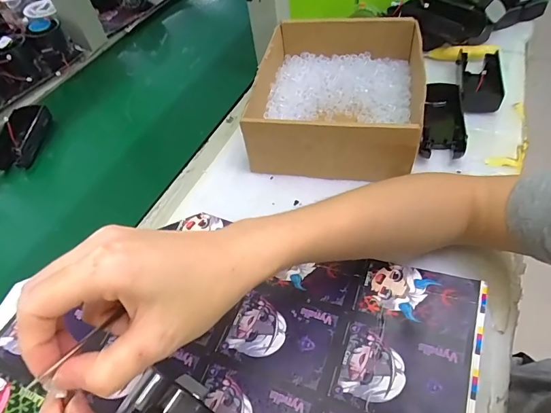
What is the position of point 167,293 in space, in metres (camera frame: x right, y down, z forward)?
(-0.050, 0.040, 0.176)

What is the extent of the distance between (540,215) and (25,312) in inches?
11.39

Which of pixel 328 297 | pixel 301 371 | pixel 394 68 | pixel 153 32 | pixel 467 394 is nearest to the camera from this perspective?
pixel 467 394

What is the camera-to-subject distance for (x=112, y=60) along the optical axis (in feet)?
2.387

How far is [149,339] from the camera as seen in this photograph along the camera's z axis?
0.578 feet

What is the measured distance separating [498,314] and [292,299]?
160 millimetres

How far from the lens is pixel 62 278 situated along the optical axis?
16.6cm

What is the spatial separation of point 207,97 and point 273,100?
0.608 feet

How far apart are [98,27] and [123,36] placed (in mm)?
59

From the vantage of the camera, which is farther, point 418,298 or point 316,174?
point 316,174

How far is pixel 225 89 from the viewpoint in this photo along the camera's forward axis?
59.9cm

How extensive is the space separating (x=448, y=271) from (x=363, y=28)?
313 mm

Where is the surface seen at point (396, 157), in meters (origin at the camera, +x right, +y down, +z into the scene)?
(0.114, -0.046, 0.362)

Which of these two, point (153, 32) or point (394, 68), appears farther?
point (153, 32)

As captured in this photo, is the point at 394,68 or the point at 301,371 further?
the point at 394,68

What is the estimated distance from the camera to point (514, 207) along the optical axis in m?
0.260

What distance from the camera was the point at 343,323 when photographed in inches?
11.82

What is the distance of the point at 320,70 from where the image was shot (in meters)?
0.482

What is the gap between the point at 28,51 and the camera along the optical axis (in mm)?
595

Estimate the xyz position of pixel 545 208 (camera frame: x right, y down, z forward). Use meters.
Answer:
(0.170, 0.002, 0.243)

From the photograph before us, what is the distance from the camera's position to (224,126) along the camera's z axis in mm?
501

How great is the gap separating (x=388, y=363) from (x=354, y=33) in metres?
0.385

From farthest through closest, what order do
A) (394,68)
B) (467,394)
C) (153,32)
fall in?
(153,32), (394,68), (467,394)
